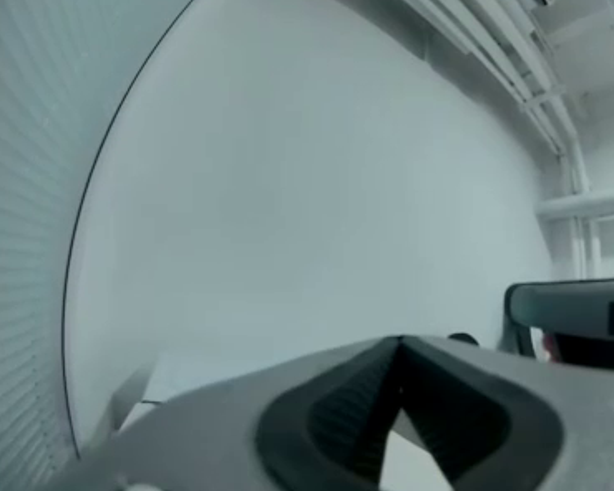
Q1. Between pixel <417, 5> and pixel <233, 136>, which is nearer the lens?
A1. pixel <233, 136>

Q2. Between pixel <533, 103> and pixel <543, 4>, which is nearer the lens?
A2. pixel <543, 4>

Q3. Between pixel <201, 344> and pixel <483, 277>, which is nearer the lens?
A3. pixel <201, 344>

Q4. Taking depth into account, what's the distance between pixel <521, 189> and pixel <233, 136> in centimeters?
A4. 254.7 centimeters

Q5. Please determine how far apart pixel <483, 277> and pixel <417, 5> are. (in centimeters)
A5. 192.0 centimeters

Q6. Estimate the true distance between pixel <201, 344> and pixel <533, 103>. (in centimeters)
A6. 278.8 centimeters

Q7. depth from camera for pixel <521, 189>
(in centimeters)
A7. 181.9 centimeters

